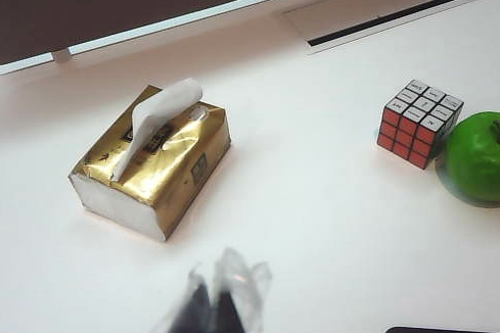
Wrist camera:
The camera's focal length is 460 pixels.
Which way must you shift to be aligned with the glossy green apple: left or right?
The glossy green apple? right.
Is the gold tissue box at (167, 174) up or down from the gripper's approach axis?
Go down.
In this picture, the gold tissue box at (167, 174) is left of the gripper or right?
That's left.
